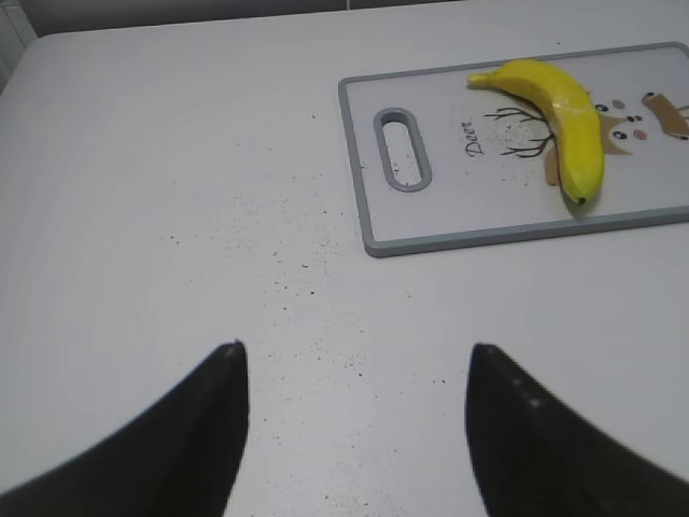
Question: how much distance between gripper fingers and the board at <431, 232>
A. 719 millimeters B. 469 millimeters C. 306 millimeters
Answer: C. 306 millimeters

